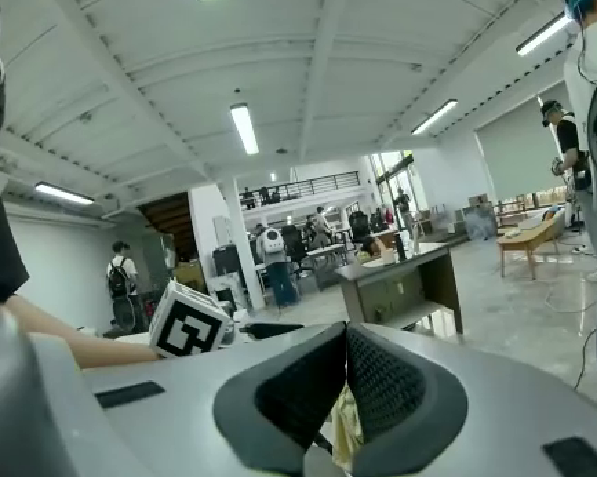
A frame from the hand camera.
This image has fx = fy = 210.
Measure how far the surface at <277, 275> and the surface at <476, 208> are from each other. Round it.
Around 14ft.
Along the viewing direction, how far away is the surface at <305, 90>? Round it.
Around 7ft.
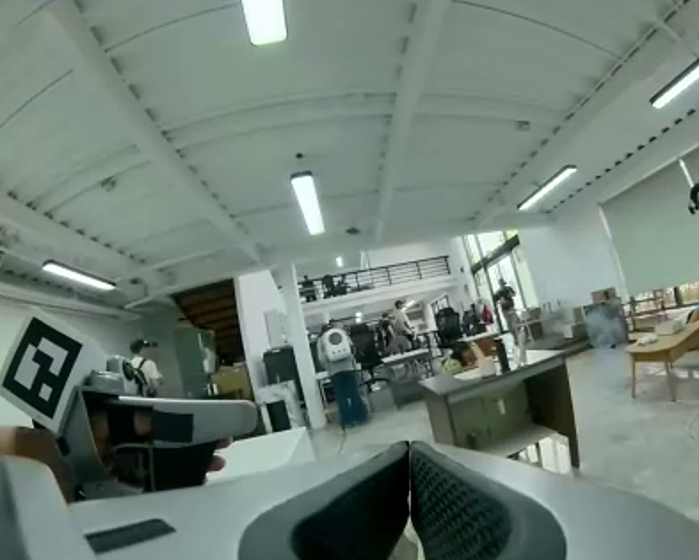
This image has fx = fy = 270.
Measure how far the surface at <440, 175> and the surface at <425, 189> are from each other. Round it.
Around 1ft.
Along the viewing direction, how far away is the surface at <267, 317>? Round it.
Around 17ft.
